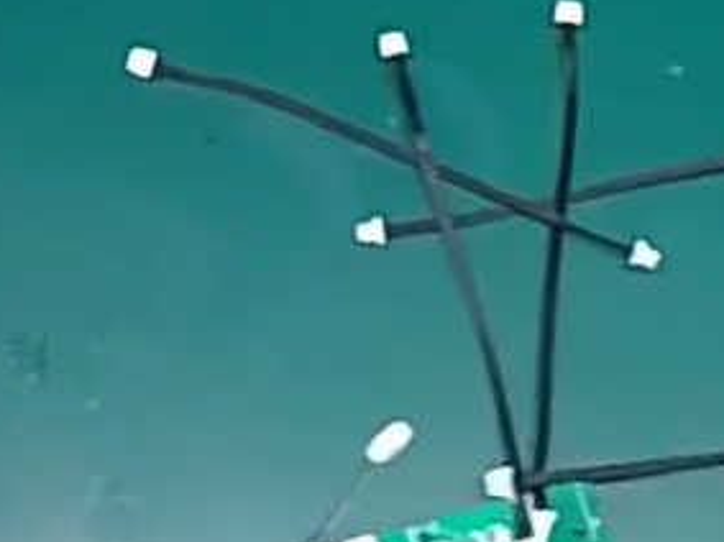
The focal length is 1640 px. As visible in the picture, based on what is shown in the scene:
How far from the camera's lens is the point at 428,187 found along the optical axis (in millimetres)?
372

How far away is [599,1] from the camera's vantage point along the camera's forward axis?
0.390 meters

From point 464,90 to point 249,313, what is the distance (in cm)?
7.2

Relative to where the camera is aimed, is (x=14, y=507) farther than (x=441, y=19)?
No

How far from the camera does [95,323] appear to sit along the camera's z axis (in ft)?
1.193

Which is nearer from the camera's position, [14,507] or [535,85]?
[14,507]

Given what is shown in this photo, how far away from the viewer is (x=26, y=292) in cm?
36.6

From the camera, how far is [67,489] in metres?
0.347

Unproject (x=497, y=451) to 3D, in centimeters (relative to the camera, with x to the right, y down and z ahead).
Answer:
(2.9, 3.9, 35.1)

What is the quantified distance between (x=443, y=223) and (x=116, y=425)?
8.6cm

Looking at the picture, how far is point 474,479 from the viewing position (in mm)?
349

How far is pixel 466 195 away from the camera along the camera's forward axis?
372mm

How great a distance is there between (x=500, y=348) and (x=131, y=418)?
0.268 feet

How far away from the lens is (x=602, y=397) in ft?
1.171

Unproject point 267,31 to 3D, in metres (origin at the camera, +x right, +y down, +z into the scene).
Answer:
(-0.022, -0.057, 0.386)

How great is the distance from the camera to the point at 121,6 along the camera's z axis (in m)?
0.386

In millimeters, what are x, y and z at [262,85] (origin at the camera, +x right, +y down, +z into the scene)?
(-23, -43, 381)

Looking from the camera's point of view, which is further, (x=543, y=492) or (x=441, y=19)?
(x=441, y=19)

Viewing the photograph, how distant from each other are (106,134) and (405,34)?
7.3cm

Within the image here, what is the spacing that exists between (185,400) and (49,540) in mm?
41

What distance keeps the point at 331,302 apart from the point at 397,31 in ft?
0.222
